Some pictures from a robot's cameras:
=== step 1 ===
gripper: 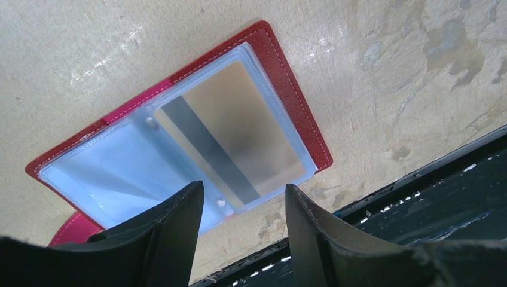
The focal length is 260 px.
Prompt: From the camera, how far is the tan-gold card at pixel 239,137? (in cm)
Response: 15.9 cm.

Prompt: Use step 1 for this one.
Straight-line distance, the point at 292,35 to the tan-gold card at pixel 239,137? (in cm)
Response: 6.5 cm.

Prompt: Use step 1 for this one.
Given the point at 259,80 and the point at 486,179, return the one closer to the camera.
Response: The point at 259,80.

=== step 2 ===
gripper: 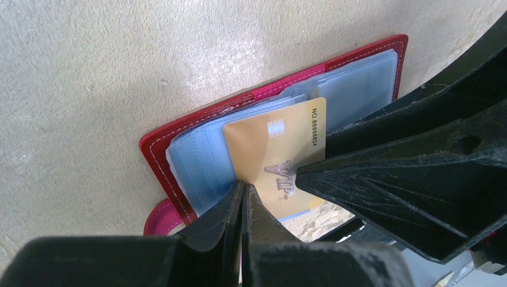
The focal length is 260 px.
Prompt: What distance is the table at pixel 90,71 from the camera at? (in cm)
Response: 9.4 cm.

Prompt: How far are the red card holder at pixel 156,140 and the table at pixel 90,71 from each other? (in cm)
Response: 3.8 cm.

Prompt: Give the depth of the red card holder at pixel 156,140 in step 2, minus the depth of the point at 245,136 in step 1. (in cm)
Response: -4.2 cm.

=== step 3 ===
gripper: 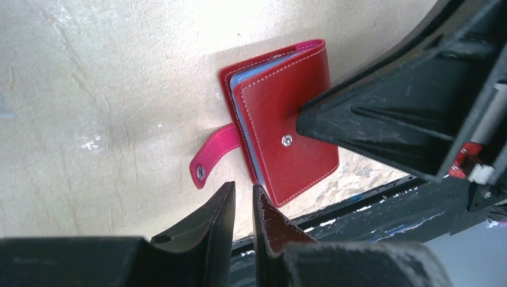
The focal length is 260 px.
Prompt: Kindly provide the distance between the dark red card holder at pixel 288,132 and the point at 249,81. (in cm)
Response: 4.4 cm.

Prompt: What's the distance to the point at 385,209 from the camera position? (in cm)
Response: 30.2 cm.

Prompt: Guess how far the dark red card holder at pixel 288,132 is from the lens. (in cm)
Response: 17.5 cm.

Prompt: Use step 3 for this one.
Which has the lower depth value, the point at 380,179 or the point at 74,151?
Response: The point at 74,151.

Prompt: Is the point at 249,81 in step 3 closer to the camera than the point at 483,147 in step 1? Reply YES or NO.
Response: YES.

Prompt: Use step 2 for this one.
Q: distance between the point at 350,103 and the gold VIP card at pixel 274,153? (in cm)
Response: 5.6 cm.

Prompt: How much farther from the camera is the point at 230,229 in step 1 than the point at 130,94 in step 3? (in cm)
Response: 3.6 cm.

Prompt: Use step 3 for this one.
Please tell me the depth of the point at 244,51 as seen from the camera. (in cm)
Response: 17.3 cm.

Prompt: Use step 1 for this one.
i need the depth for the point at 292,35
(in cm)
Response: 13.3 cm.

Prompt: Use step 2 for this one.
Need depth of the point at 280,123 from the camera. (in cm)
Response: 13.1 cm.

